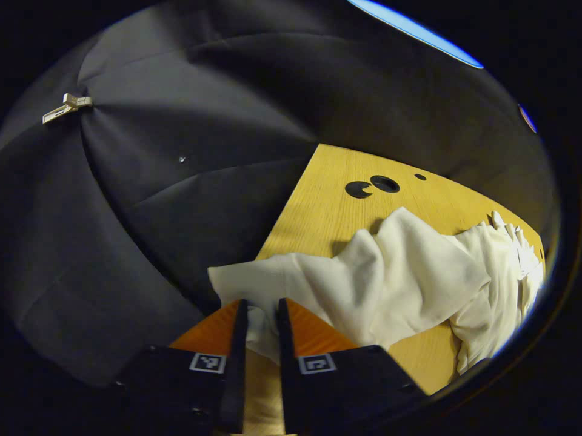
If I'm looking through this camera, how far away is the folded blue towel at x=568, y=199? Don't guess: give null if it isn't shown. null
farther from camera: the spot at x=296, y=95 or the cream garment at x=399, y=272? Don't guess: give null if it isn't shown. It would be the spot at x=296, y=95.
